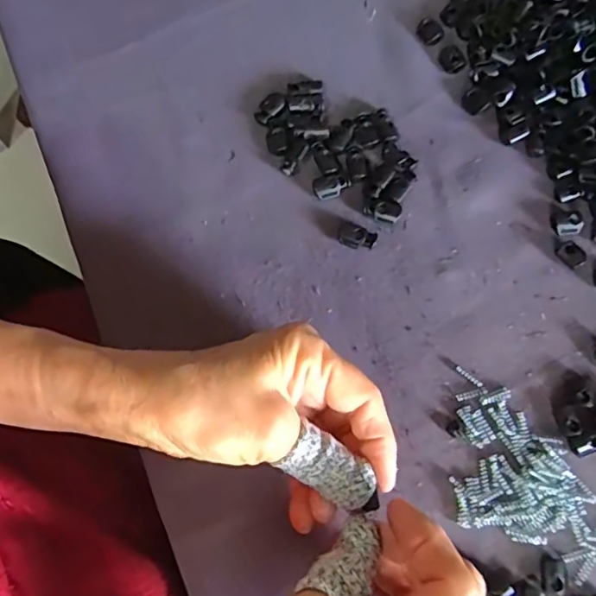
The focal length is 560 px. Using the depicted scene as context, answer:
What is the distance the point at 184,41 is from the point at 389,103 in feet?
0.432

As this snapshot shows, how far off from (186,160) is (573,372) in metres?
0.239

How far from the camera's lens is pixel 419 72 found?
13.19 inches

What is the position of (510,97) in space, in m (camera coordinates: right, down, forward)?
(0.123, -0.116, 0.321)

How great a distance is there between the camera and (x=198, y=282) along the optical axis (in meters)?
0.302

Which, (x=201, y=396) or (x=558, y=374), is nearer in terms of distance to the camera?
(x=201, y=396)

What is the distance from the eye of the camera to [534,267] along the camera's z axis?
303mm

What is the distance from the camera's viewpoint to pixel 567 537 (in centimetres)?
26.7

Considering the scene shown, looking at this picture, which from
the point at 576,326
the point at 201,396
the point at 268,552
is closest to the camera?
the point at 201,396

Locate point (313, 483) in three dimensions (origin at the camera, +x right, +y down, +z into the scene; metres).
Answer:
(0.007, 0.078, 0.235)

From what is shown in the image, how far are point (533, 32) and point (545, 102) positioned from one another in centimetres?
4.1

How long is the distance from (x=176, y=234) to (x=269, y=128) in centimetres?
8.2

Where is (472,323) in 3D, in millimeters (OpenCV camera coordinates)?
(92, 13, 295)

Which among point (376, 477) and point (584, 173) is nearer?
point (376, 477)

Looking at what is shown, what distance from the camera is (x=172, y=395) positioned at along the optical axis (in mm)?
216

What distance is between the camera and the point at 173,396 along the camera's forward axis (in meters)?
0.216

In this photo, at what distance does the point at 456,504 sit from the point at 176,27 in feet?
1.043

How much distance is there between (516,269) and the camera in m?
0.303

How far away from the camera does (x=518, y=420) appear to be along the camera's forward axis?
0.281 metres

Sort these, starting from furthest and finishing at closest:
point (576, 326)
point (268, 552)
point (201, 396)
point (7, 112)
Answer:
point (7, 112)
point (576, 326)
point (268, 552)
point (201, 396)

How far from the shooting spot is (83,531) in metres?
0.271

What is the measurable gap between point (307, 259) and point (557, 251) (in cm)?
13.5

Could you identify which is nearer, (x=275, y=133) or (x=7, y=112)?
(x=275, y=133)
